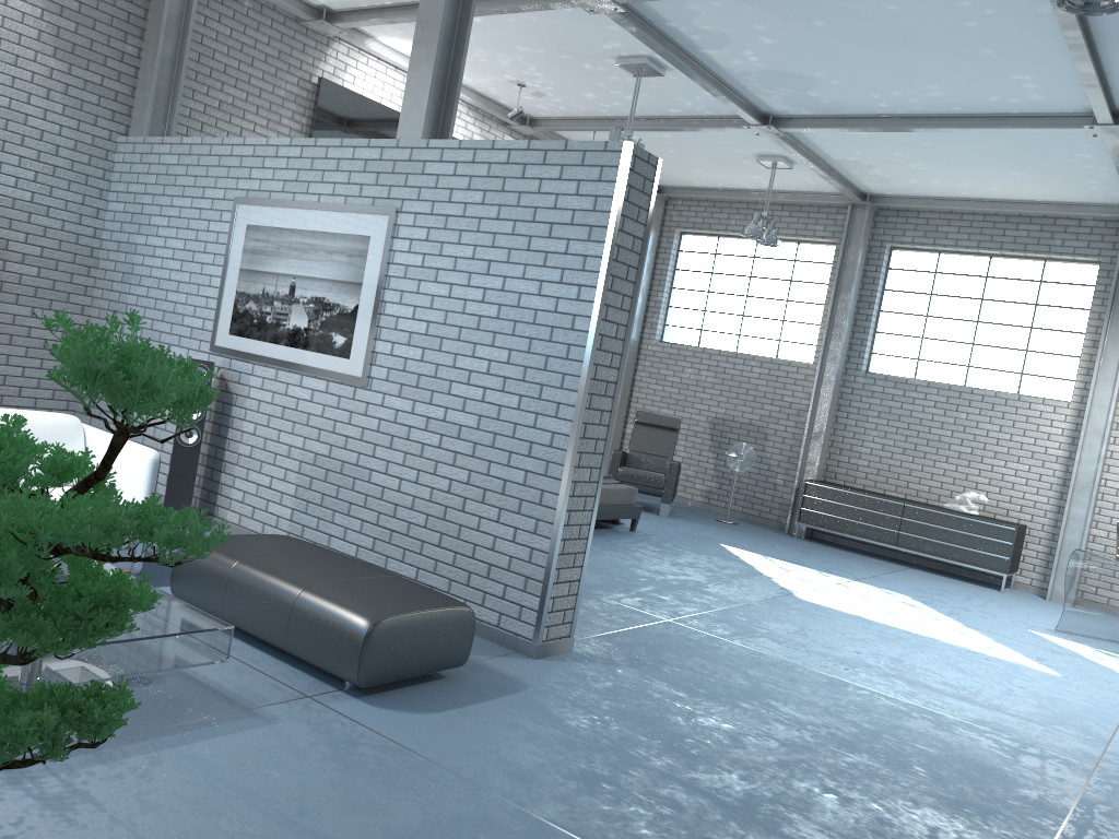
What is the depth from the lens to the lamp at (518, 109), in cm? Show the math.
Edge pixels: (524, 83), (514, 122)
True size across the view ≈ 38.7 cm
Size in the image = √((524 - 514)² + (122 - 83)²) = 40 px
Focal length ≈ 970 px
Distance from the camera = focal length · true size / size in the image = 970 · 38.7 / 40 = 938.5 cm
